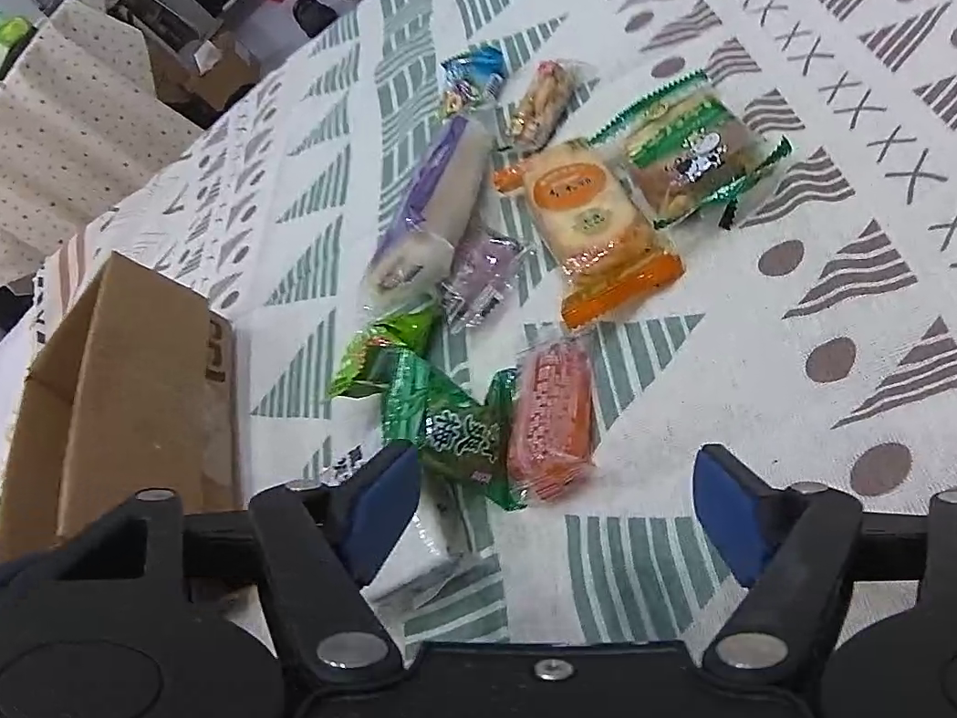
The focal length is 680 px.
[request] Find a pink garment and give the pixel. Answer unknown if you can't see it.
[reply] unknown
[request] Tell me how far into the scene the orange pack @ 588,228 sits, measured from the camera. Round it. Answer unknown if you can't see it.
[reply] 26 cm
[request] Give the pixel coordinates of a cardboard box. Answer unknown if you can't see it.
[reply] 124,401
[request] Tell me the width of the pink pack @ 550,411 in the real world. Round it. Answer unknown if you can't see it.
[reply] 3 cm
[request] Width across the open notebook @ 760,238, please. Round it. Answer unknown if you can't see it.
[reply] unknown
